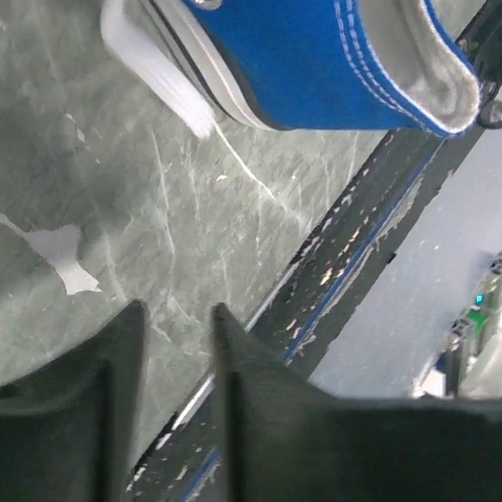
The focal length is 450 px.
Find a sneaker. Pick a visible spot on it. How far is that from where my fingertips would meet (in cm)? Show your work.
Where the fingertips would meet: pixel (178, 307), depth ≈ 14.9 cm
Sneaker: pixel (332, 65), depth ≈ 11.8 cm
Forward = object depth - fingertip depth = 11.8 - 14.9 = -3.1 cm
Right of the fingertips ≈ 4.2 cm
Down from the fingertips ≈ -6.7 cm
Distance = √(forward² + right² + down²) = √((-3.1)² + 4.2² + (-6.7)²) = 8.5 cm
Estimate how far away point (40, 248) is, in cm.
15.0
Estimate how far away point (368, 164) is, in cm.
28.3
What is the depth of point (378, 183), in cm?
29.9
